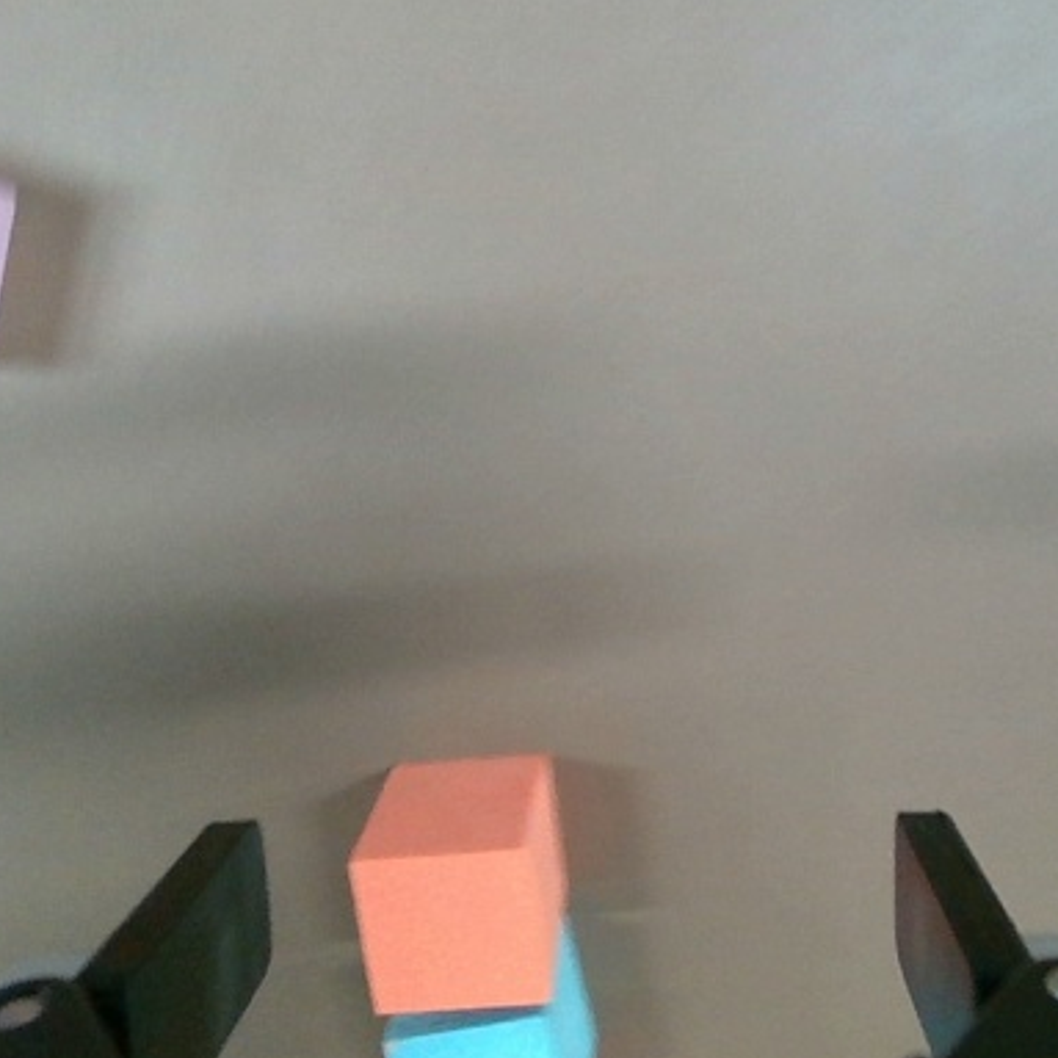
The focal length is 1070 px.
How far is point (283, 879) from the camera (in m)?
0.421
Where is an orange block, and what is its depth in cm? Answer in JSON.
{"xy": [457, 866], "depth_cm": 34.4}
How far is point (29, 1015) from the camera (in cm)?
10.1
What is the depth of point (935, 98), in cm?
35.2
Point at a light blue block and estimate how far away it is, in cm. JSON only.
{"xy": [523, 1051], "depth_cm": 36.4}
